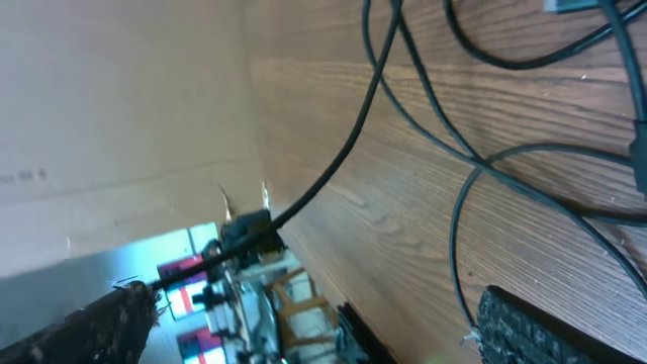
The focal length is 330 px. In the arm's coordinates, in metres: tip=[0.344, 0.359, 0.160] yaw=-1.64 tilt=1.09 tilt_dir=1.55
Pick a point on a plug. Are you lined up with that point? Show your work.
Plug: at (639, 145)
Where the gripper would land if lowered straight down: (616, 182)
Error right in the picture ≈ 0.004 m
Error up in the picture ≈ 0.022 m
Picture right, in the arm's axes = (cos(yaw), sin(yaw)) = (cos(-1.64), sin(-1.64)) = (-0.069, -0.998)
Picture up, in the arm's axes = (-sin(yaw), cos(yaw)) = (0.998, -0.069)
Move = error right × picture right + error up × picture up = 0.004 × (-0.069, -0.998) + 0.022 × (0.998, -0.069) = (0.022, -0.006) m
Target = tip + move = (0.344, 0.359) + (0.022, -0.006) = (0.366, 0.353) m
Length of the move = √(0.022² + (-0.006)²) = 0.023 m
Lined up (within 0.02 m)? 0.023 ≥ 0.02, so no
